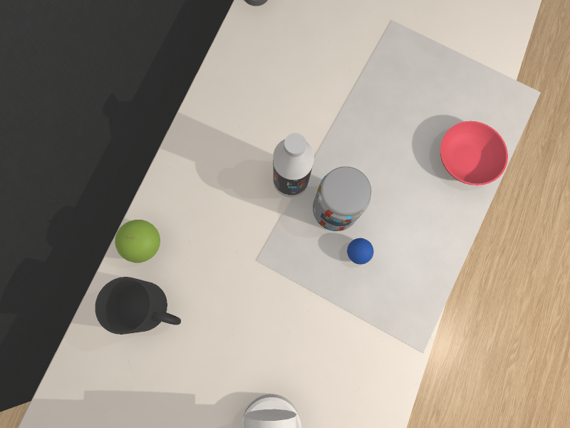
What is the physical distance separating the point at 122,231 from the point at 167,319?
15.6 cm

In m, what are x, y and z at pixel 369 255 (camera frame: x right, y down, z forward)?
(0.134, 0.066, 0.697)

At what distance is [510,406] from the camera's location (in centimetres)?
139.9

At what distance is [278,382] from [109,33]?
2.020ft

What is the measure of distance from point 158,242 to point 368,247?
1.091 feet

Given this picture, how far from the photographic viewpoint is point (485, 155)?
773mm

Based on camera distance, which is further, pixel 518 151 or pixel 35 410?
pixel 518 151

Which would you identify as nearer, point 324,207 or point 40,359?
point 324,207

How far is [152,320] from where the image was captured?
2.127ft

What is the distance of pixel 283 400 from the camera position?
652 millimetres

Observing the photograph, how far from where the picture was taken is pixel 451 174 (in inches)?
28.94

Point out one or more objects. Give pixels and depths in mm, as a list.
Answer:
- bowl (474, 153): 775 mm
- ball (360, 251): 693 mm
- mug (132, 306): 704 mm
- bottle (292, 165): 622 mm

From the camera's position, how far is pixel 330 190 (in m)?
0.633

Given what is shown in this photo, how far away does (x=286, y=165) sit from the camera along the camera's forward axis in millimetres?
626

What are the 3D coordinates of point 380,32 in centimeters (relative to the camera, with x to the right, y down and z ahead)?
(18.0, -34.4, 83.1)

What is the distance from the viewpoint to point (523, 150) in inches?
62.80

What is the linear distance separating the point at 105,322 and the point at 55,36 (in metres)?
0.397

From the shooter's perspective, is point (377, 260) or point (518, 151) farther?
point (518, 151)
